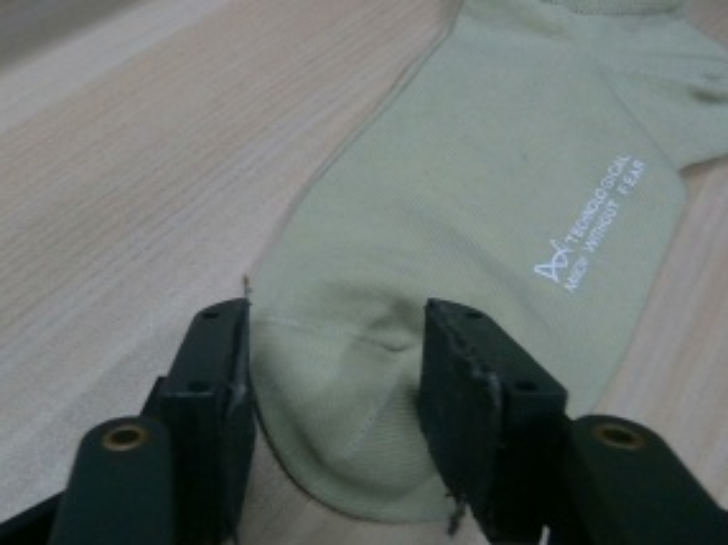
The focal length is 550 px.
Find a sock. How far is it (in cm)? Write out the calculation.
Pixel: (497, 202)
Edges: (345, 153), (630, 332)
Apparent size = √((630 - 345)² + (332 - 153)²) = 337 px
Real size ≈ 8.2 cm
Distance = focal length · real size / apparent size = 550 · 8.2 / 337 = 13.4 cm
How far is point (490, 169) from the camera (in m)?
0.150
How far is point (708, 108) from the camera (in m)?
0.170
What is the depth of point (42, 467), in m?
0.100
